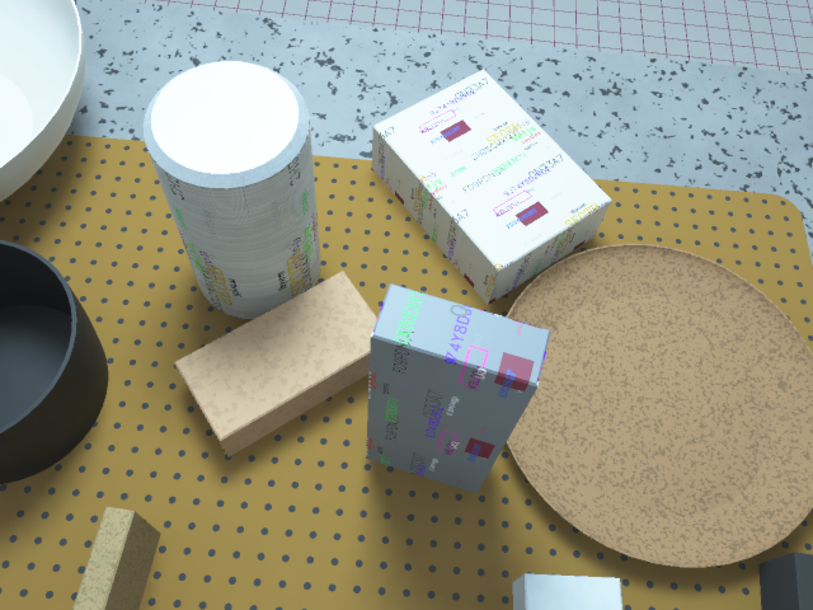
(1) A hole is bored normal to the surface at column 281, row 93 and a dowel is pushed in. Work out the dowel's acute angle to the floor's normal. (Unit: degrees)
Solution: 0 degrees.
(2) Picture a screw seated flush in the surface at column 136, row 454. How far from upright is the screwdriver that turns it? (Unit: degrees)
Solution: 0 degrees.
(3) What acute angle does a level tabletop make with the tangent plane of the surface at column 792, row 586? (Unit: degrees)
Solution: 89 degrees.
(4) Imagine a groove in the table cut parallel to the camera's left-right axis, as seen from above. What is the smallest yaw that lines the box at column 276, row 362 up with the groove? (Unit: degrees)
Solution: 34 degrees.
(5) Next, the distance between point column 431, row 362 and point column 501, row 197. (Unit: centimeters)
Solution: 17.2 centimetres.
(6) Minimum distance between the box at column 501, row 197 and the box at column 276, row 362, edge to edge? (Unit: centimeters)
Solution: 6.0 centimetres.
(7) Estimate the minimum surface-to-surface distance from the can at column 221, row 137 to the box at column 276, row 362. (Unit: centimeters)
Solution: 0.5 centimetres.
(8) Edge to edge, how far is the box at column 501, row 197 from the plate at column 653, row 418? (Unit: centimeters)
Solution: 0.6 centimetres.
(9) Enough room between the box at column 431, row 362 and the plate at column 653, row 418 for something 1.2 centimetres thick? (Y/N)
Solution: N.
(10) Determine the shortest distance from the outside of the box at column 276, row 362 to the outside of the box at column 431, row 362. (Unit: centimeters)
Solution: 2.3 centimetres.
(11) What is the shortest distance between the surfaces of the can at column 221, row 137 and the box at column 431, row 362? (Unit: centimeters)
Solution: 7.4 centimetres.
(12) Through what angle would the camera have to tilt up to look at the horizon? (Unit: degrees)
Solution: 62 degrees.
